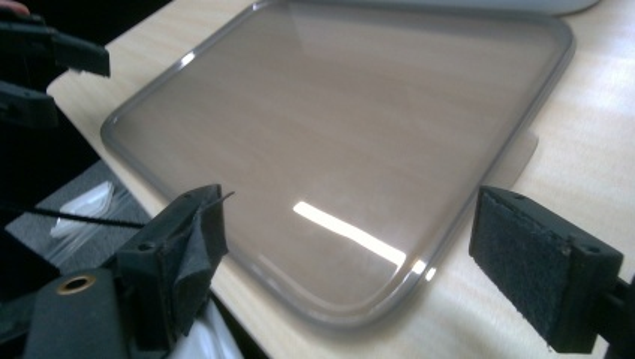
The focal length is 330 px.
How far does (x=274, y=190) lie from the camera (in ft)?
0.646

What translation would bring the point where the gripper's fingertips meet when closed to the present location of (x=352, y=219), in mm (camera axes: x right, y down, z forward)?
(10, 14, 58)

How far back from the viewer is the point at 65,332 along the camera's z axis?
0.047 metres

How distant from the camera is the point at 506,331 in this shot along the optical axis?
4.82 inches

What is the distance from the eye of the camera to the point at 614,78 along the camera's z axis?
0.573ft

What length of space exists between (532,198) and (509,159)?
0.024 m

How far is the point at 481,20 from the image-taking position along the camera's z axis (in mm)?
236

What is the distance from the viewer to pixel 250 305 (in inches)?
6.23

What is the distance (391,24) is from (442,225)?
18.7 cm

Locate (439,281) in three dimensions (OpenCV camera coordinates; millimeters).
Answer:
(53, 44, 140)

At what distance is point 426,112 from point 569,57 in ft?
0.293

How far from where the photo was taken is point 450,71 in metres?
0.215

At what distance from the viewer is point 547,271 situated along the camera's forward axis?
0.069m

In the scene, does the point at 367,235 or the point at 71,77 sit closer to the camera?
the point at 367,235

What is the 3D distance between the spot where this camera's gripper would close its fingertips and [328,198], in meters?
0.070

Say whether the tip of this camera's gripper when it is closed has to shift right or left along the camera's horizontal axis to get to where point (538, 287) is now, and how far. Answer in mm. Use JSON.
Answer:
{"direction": "right", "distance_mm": 40}

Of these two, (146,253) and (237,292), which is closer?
(146,253)

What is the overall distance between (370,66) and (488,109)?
92 mm

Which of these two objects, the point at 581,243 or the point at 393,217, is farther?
the point at 393,217

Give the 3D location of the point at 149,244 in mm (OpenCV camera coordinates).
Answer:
(-33, 13, 64)

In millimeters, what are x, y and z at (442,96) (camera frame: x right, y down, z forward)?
(79, -52, 203)

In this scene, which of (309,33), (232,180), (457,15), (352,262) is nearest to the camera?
(352,262)

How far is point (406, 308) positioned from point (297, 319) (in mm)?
49

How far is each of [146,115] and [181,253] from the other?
266 mm

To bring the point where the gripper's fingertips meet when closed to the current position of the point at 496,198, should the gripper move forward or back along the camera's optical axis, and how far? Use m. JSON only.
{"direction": "back", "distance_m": 0.027}

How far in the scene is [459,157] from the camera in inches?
6.83

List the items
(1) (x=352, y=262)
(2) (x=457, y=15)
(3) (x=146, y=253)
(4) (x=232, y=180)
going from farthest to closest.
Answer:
(2) (x=457, y=15) > (4) (x=232, y=180) > (1) (x=352, y=262) > (3) (x=146, y=253)
